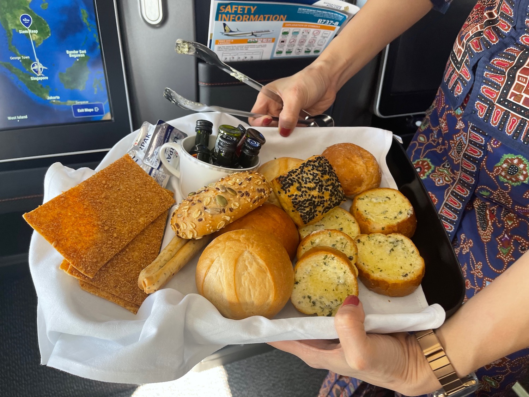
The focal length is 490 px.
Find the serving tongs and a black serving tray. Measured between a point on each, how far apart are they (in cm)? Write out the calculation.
Serving tongs: pixel (243, 78), depth ≈ 57.7 cm
Black serving tray: pixel (428, 235), depth ≈ 52.2 cm
Difference across the image ≈ 27.2 cm
Depth difference = 57.7 - 52.2 = 5.5 cm
Straight-line distance = √(difference across the image² + depth difference²) = √(27.2² + 5.5²) = 27.8 cm
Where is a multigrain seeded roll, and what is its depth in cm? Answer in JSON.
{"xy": [219, 205], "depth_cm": 46.3}
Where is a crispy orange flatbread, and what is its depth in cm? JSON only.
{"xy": [100, 215], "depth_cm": 48.6}
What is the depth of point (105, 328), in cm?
41.0
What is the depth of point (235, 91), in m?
0.667
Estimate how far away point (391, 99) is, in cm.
76.7
